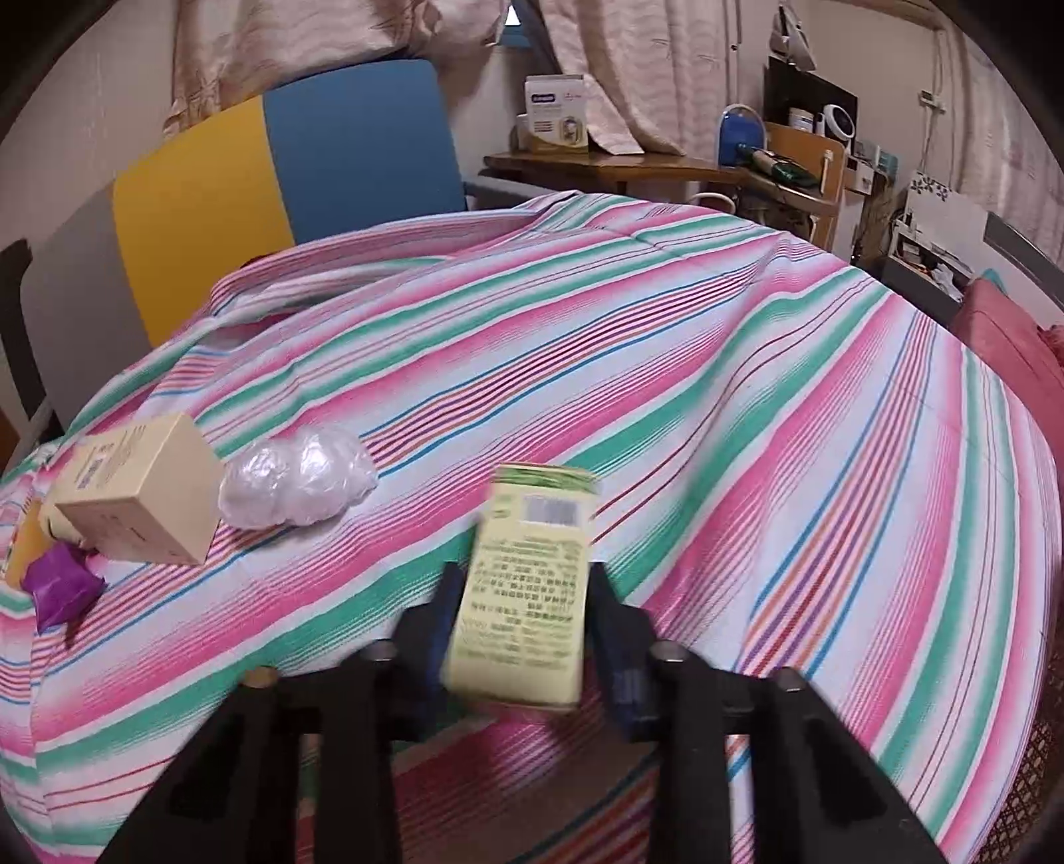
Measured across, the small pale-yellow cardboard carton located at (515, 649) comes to 3.1 centimetres.
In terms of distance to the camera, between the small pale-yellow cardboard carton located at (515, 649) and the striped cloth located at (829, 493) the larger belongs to the striped cloth.
